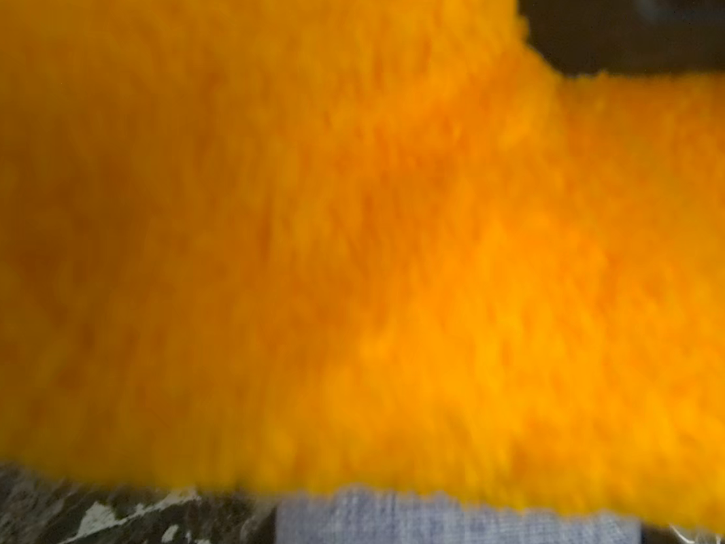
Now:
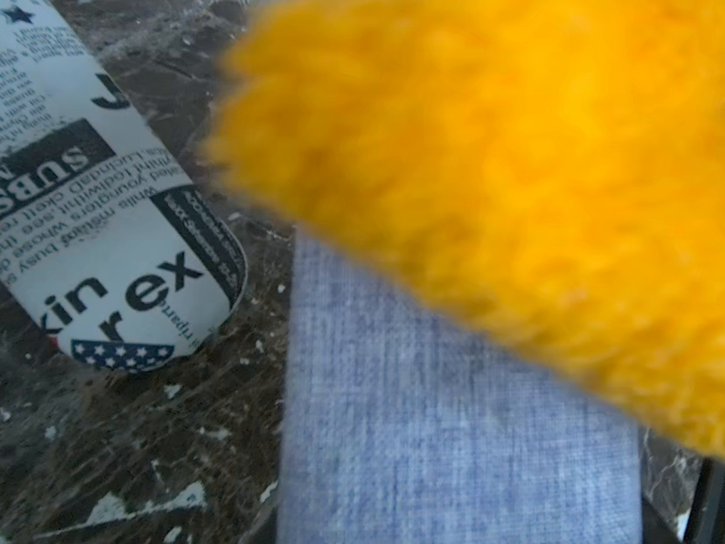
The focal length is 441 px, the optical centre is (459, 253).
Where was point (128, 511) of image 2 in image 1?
[119, 517]
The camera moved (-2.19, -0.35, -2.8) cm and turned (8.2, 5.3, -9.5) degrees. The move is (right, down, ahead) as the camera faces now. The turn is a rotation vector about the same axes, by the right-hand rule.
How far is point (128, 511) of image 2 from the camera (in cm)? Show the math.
Match in image 1: (119, 517)
Lens distortion: small, but non-square pixels can throw off triangulation
Depth ≈ 14.0 cm
